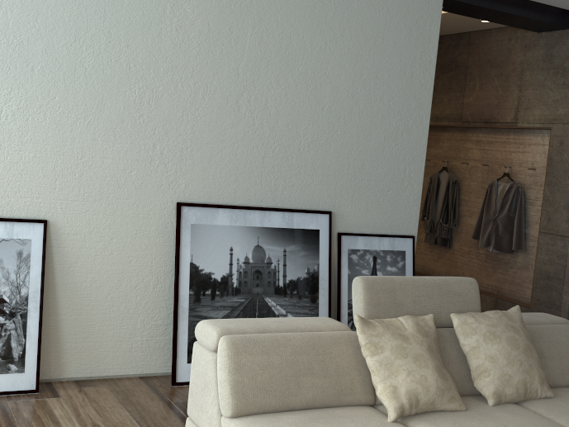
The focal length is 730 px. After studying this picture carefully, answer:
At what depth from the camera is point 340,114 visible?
17.1 feet

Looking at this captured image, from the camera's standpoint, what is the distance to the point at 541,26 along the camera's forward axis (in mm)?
6697

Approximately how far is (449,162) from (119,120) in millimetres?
4680

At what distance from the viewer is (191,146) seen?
470 centimetres

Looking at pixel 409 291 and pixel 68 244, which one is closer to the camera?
pixel 409 291

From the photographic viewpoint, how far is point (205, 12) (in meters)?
4.63

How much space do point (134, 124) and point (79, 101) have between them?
1.19 feet

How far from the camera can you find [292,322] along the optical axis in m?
3.62

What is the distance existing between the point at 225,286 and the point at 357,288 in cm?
136

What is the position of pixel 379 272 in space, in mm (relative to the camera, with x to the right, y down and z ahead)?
(701, 432, 5489)

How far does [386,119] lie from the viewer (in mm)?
5431

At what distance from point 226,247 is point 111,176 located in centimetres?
90

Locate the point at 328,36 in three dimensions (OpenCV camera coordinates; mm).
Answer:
(306, -1237, 5097)

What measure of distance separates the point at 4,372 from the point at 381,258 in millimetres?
2744

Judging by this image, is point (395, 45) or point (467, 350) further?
point (395, 45)

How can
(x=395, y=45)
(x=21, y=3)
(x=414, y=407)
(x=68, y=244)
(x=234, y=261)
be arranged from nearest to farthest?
1. (x=414, y=407)
2. (x=21, y=3)
3. (x=68, y=244)
4. (x=234, y=261)
5. (x=395, y=45)

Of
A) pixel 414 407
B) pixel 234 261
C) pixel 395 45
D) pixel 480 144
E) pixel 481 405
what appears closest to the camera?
pixel 414 407

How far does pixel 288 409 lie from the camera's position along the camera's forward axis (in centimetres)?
327

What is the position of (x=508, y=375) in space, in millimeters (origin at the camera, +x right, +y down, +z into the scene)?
(1113, 805, 3744)

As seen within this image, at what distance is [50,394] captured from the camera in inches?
166

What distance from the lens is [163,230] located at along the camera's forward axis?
15.3ft

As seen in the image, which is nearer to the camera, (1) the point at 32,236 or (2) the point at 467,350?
(2) the point at 467,350

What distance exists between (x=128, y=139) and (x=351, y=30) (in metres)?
1.81
